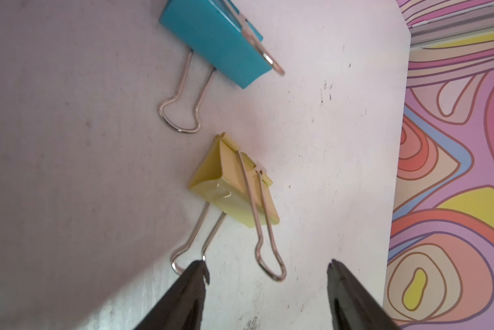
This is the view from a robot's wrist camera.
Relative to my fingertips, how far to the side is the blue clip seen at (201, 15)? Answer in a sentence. Measured sideways from the fingers, the position of the blue clip seen at (201, 15) is 1.0 inches to the left.
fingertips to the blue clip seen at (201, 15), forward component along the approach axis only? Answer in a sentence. Depth-wise, along the approach, the blue clip seen at (201, 15) lies in front of the fingers by 1.5 inches.
